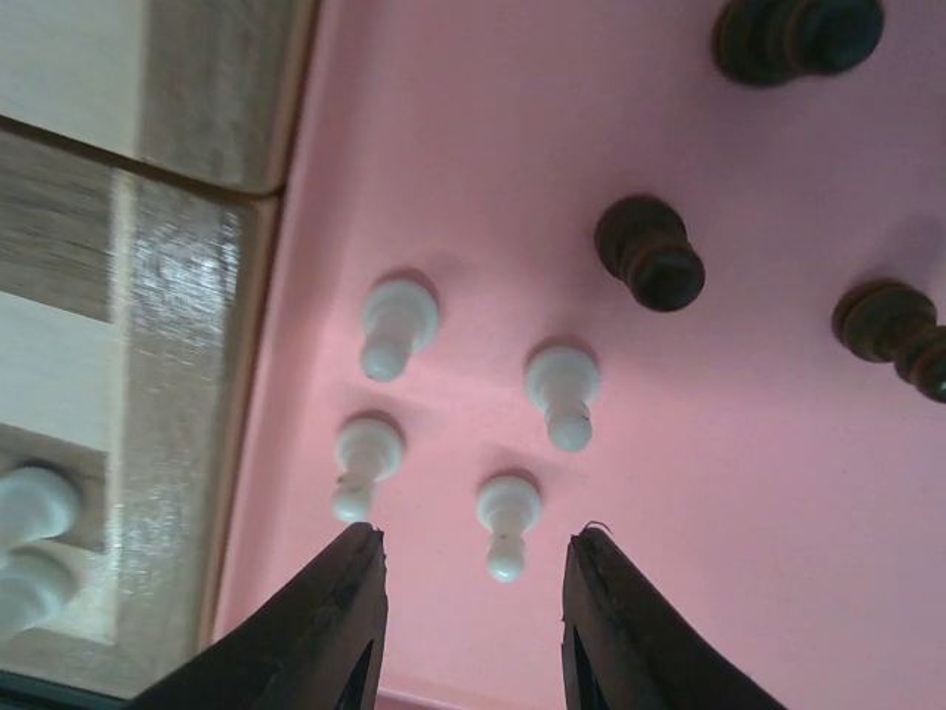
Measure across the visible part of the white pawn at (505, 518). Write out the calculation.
Real size ~ 2.2 cm
Endpoints: (489, 570), (518, 478)
Apparent size = sqrt((518 - 489)**2 + (570 - 478)**2) = 96 px
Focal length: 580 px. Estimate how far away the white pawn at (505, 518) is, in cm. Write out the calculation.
Depth = focal length * real size / apparent size = 580 * 2.2 / 96 = 13.3 cm
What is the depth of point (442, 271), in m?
0.12
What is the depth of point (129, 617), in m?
0.14
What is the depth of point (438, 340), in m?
0.12
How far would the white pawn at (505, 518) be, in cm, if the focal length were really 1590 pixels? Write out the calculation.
Depth = focal length * real size / apparent size = 1590 * 2.2 / 96 = 36.4 cm
